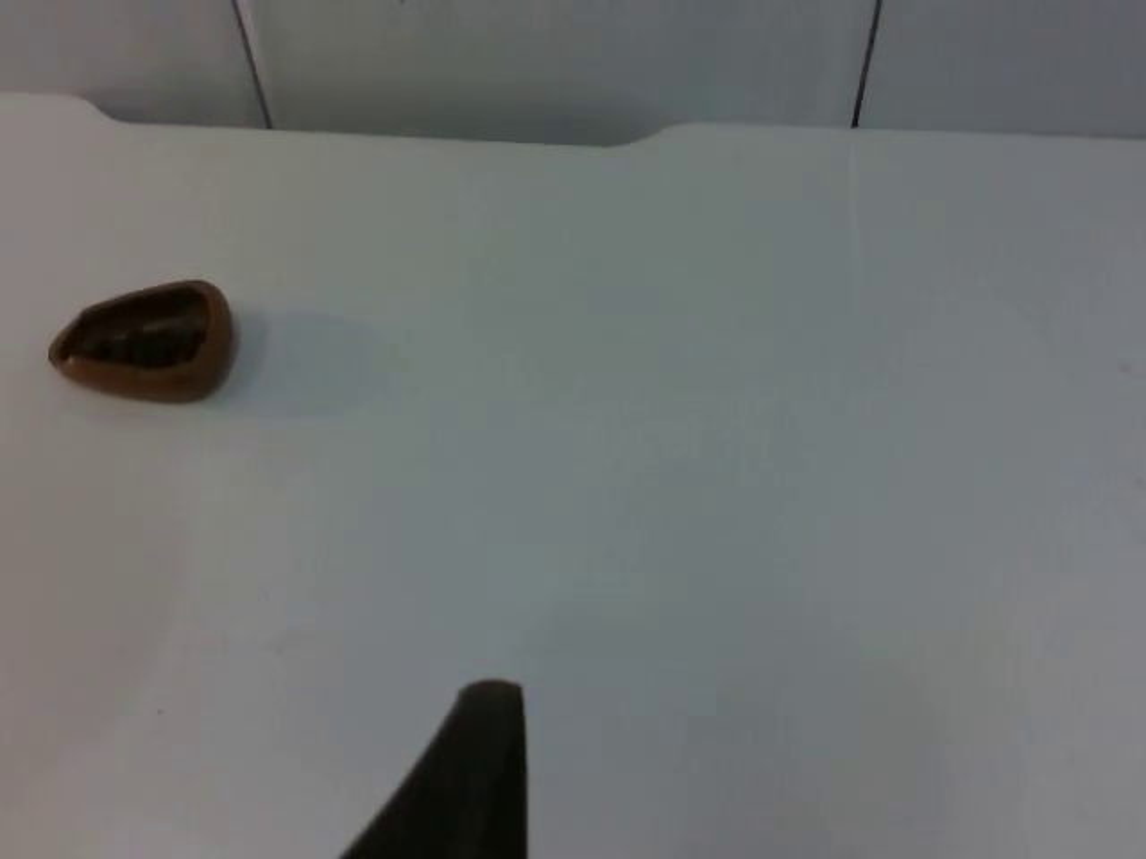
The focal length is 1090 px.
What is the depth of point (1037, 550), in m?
0.51
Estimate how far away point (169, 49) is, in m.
0.72
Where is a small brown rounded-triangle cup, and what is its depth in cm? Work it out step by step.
Position in the image: (153, 344)
Edges: (54, 340), (231, 340)
Size in pixels = 231 - 54 = 177 px
True size ≈ 9.4 cm
Distance from the camera = focal length * true size / size in pixels = 1090 * 9.4 / 177 = 57.9 cm
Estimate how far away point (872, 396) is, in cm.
56.8
